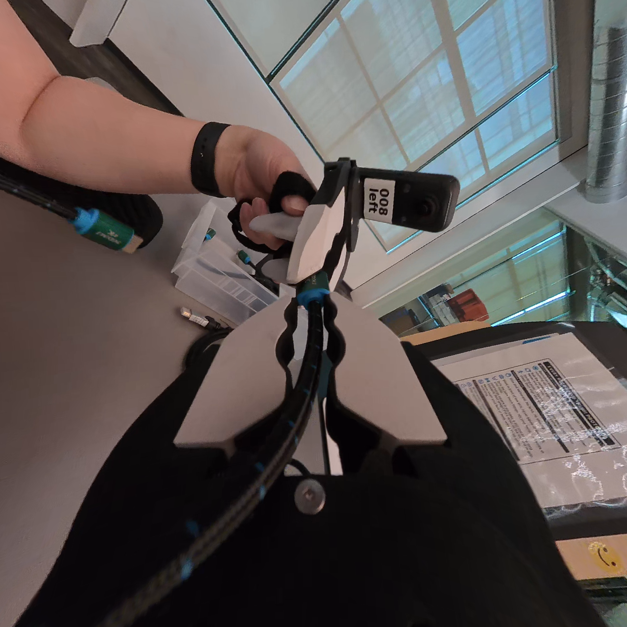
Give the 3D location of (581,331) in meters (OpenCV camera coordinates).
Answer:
(0.468, 0.031, 0.460)

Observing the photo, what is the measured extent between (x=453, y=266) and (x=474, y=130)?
1472 mm

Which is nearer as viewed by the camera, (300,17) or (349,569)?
(349,569)

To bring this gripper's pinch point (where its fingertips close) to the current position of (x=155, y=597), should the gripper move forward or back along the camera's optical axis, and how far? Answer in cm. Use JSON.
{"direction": "back", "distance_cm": 10.6}

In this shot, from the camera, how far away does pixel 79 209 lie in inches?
7.37

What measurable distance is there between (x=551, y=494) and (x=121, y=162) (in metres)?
0.594

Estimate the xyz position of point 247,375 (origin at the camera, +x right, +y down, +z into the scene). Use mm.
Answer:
(-21, 19, 82)

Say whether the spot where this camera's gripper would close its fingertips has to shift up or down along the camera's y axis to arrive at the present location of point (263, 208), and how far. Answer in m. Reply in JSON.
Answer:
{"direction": "up", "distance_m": 0.080}

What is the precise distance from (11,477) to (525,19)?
12.123 ft

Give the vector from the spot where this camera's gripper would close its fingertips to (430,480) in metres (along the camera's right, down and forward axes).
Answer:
(0.026, 0.043, -0.089)

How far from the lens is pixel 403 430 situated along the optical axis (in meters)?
0.066

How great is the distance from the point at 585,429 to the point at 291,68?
2902 mm

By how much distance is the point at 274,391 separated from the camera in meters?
0.076

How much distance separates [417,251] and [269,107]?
93.39 inches

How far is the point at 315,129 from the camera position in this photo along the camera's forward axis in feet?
8.219

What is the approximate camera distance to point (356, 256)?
138.31 inches

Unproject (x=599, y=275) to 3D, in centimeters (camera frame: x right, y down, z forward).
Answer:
(359.2, -47.8, 330.5)

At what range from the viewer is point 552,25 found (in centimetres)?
211.4

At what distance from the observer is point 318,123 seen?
2.476 metres

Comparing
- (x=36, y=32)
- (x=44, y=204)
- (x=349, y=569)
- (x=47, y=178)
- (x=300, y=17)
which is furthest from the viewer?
(x=300, y=17)

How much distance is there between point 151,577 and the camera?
0.134ft

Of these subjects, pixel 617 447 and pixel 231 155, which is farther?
pixel 617 447

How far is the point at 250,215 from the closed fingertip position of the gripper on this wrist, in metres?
0.125

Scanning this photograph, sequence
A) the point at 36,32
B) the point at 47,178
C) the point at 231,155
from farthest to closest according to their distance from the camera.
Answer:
the point at 36,32
the point at 47,178
the point at 231,155

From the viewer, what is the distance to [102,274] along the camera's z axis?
30.4cm

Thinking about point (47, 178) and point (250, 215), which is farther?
point (47, 178)

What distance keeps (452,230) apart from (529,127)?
3.798ft
